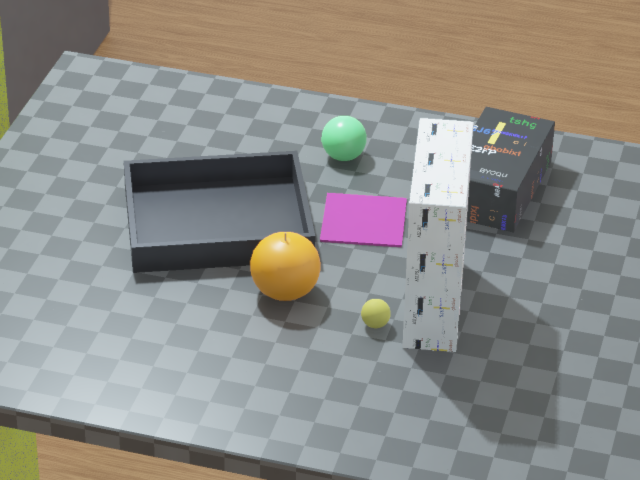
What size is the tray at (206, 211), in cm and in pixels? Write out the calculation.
Physical span ≈ 21.4 cm
Edges: (128, 216), (308, 205)
Span in pixels = √((308 − 128)² + (216 − 205)²) = 180 px
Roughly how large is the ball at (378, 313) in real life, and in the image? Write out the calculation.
Physical span ≈ 3.3 cm
Edges: (361, 313), (390, 313)
Span in pixels = 390 − 361 = 29 px
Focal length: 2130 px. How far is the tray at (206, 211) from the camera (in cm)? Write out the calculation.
Distance = focal length × physical span ÷ span in pixels = 2130 × 21.4 ÷ 180 = 253.2 cm
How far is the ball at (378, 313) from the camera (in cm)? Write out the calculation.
Distance = focal length × physical span ÷ span in pixels = 2130 × 3.3 ÷ 29 = 242.4 cm
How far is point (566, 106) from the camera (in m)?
4.327
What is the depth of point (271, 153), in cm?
263.3
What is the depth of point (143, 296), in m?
2.459
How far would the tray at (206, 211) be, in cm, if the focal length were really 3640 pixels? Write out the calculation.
Distance = focal length × physical span ÷ span in pixels = 3640 × 21.4 ÷ 180 = 432.8 cm
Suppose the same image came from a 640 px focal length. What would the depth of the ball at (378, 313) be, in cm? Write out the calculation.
Distance = focal length × physical span ÷ span in pixels = 640 × 3.3 ÷ 29 = 72.8 cm
